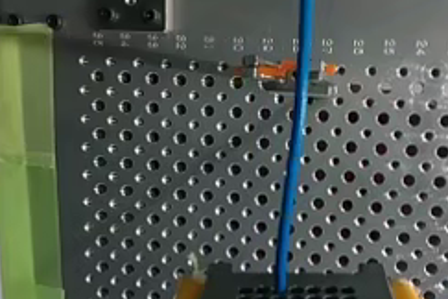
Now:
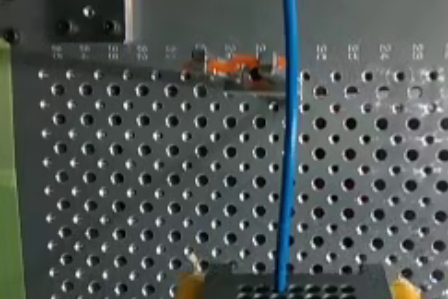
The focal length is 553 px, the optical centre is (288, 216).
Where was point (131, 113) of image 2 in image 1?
[169, 102]
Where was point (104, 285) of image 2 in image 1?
[137, 267]
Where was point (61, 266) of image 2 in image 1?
[97, 248]
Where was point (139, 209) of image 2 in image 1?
[173, 196]
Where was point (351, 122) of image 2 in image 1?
[383, 117]
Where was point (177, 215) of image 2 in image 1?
[210, 202]
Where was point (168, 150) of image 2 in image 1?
[203, 139]
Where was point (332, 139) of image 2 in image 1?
[364, 133]
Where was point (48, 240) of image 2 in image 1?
[85, 222]
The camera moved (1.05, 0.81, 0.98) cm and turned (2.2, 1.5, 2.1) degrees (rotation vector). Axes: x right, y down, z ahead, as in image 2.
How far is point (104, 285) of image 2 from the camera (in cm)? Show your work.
In image 1: (137, 267)
Lens distortion: small
With the camera's turn undone = (137, 267) rotated by (-2.2, -1.5, -2.1) degrees = (123, 295)
Shift in x = 123 - 104 = 19 px
Pixels from centre = 123 - 288 = -165 px
Depth = (focal length × move right - pixels from centre × move ahead) / shift = (553 × 1.05 - (-165) × 0.98) / 19 = (580.65 - (-161.7)) / 19 = 742.35 / 19 = 39.1 cm
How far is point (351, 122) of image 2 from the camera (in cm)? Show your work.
In image 1: (383, 117)
Lens distortion: small
With the camera's turn undone = (383, 117) rotated by (-2.2, -1.5, -2.1) degrees = (364, 136)
Shift in y = 136 - 122 = 14 px
Pixels from centre = 136 - 216 = -80 px
Depth = (focal length × move down - pixels from centre × move ahead) / shift = (553 × 0.81 - (-80) × 0.98) / 14 = (447.93 - (-78.4)) / 14 = 526.33 / 14 = 37.6 cm
